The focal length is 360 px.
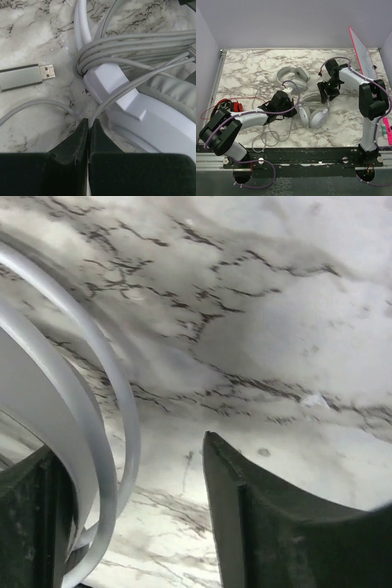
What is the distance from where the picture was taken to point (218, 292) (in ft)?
0.391

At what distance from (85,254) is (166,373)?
0.055 m

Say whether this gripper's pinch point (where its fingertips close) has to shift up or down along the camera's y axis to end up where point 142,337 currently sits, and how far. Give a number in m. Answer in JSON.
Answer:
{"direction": "up", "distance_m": 0.041}

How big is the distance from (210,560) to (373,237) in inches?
8.91

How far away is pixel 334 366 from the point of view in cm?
13.3

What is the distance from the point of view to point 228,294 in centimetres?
11.9

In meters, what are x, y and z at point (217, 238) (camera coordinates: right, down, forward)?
(0.006, -0.046, 0.108)

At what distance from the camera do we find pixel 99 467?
0.111 m

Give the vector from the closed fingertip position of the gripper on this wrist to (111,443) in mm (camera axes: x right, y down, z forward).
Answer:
(-21, 7, 34)

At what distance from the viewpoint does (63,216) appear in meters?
0.108

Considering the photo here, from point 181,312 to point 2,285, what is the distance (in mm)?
69

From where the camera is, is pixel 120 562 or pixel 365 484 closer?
pixel 365 484

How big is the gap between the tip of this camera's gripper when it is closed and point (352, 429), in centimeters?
8.6

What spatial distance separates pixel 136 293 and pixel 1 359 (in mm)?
50

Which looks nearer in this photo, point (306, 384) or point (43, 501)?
point (43, 501)

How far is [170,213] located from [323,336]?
0.211 feet

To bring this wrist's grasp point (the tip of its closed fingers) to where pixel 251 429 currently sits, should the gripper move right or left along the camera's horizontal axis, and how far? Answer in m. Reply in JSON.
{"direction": "right", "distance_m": 0.047}

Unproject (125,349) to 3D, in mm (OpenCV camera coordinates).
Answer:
(-29, -17, 140)

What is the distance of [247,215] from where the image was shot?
10.3cm

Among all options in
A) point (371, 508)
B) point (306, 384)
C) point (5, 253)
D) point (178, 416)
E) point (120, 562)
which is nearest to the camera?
point (5, 253)

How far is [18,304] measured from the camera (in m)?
0.132

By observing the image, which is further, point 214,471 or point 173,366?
point 173,366

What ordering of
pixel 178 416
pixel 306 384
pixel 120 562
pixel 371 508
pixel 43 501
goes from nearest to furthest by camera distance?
1. pixel 43 501
2. pixel 306 384
3. pixel 178 416
4. pixel 371 508
5. pixel 120 562

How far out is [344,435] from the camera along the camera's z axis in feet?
0.508

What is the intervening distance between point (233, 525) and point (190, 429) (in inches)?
2.99

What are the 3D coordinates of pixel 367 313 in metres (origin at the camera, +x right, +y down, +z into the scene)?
(0.053, -0.025, 0.118)

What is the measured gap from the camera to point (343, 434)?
0.155 meters
